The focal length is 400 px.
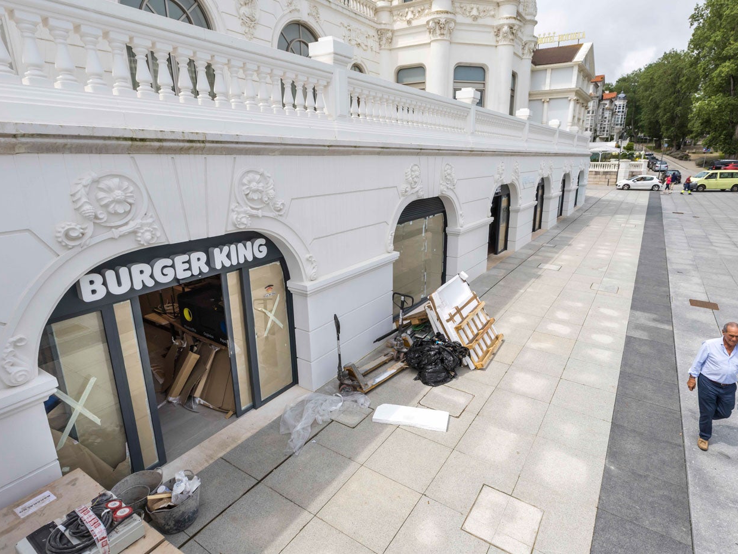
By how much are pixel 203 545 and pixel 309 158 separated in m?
4.93

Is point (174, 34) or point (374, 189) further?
point (374, 189)

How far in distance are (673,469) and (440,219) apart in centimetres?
731

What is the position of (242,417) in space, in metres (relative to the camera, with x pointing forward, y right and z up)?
(6.22, -1.93, -2.16)

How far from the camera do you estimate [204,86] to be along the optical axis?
4.63m

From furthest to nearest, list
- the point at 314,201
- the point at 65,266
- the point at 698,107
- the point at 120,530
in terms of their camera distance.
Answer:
the point at 698,107 > the point at 314,201 > the point at 65,266 > the point at 120,530

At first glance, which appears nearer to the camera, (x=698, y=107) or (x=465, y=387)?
(x=465, y=387)

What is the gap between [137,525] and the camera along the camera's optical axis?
10.6ft

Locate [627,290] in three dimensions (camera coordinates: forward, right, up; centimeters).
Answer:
(1171, 756, -39)

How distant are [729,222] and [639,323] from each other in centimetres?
1866

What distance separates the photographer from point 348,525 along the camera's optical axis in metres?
4.40

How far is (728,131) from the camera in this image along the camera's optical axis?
46769 millimetres

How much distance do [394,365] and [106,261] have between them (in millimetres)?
4969

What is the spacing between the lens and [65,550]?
293cm

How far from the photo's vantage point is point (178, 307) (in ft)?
24.1

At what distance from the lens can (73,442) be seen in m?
4.42

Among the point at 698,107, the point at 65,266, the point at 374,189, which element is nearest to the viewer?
the point at 65,266

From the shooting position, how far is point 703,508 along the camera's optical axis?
4.54 meters

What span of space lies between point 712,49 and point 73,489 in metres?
62.9

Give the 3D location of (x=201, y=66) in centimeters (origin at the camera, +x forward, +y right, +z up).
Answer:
(460, -189, 238)

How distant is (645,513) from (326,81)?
22.9ft

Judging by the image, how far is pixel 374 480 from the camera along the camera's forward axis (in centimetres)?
500

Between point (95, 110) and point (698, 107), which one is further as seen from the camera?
point (698, 107)
